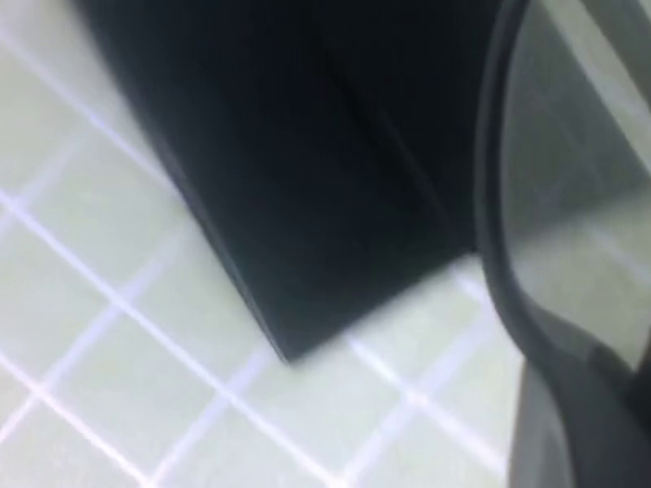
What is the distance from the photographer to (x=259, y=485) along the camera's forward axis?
322mm

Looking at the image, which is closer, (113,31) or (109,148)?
(113,31)

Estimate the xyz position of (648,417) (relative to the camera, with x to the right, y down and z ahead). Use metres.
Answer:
(0.032, 0.017, 0.102)

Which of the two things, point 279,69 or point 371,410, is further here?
point 371,410

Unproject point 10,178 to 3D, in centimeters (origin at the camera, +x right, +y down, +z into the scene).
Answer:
(-10.5, -2.2, 31.8)

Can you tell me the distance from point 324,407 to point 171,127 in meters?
0.105

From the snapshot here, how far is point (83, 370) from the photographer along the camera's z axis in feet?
1.047

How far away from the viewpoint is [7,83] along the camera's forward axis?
31.9 centimetres

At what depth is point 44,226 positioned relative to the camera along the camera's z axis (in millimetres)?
319

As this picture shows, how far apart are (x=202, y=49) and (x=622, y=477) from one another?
23.0 cm

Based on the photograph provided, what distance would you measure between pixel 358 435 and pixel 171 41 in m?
0.140

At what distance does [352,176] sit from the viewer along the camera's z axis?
0.967 feet

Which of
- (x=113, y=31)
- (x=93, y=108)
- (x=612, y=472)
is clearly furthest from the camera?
(x=93, y=108)

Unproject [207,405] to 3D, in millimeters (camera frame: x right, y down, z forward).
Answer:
(-39, 54, 322)

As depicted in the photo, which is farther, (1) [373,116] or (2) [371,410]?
(2) [371,410]

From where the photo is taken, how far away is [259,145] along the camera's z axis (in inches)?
11.56

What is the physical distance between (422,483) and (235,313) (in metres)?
0.082

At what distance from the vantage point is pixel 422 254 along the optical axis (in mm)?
295

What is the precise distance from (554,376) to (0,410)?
24.5 cm

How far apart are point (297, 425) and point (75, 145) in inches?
4.66

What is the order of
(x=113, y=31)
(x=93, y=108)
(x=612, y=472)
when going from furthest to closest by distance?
(x=93, y=108)
(x=113, y=31)
(x=612, y=472)

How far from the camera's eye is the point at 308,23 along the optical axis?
29.8 centimetres

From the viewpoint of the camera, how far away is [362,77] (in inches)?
11.73
